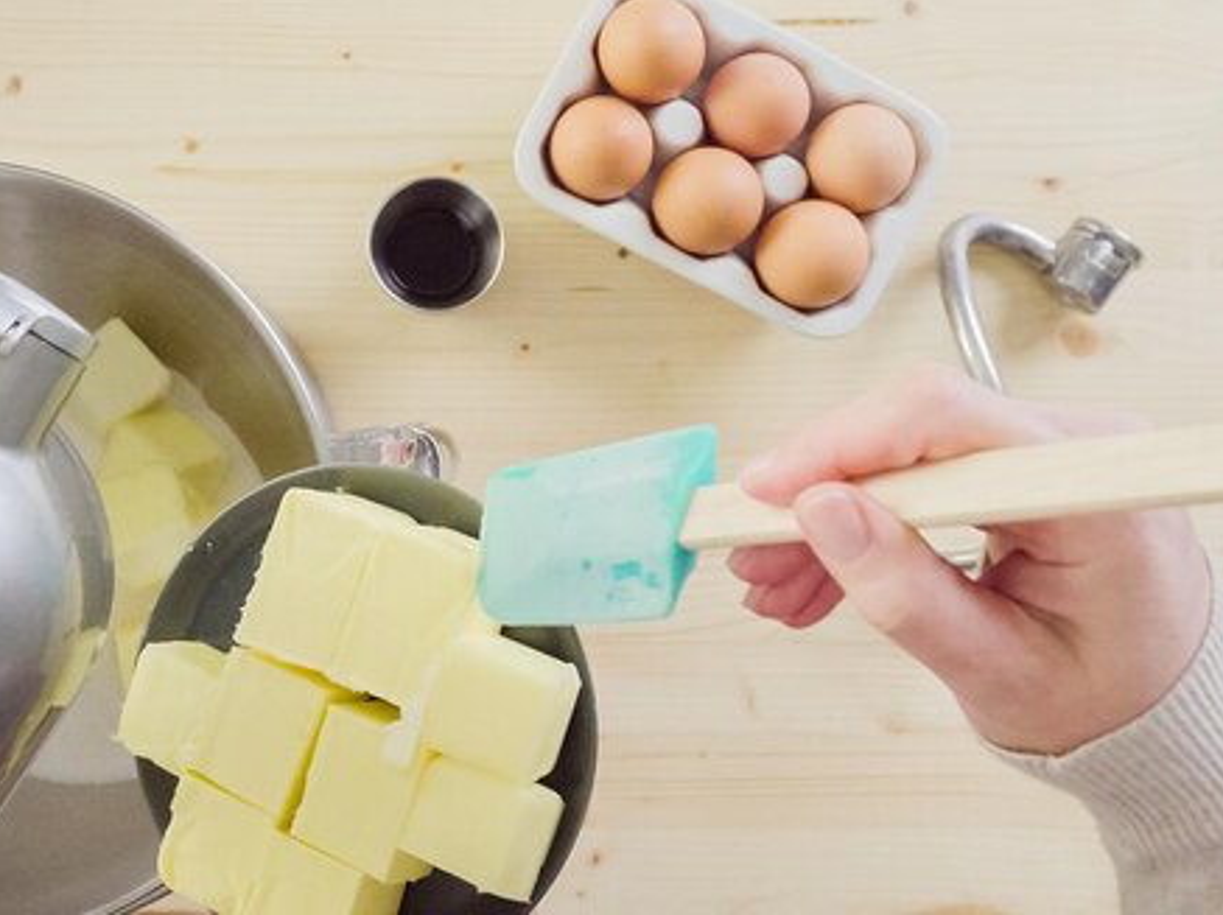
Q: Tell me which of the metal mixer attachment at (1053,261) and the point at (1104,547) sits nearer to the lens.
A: point at (1104,547)
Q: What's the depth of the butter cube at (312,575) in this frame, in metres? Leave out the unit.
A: 0.817
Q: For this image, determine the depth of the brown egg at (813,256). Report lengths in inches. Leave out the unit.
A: 35.7
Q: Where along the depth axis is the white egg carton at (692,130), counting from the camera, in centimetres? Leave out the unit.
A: 93.3
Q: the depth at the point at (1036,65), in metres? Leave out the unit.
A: 0.979
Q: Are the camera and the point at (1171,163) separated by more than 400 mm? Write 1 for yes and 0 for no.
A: 1
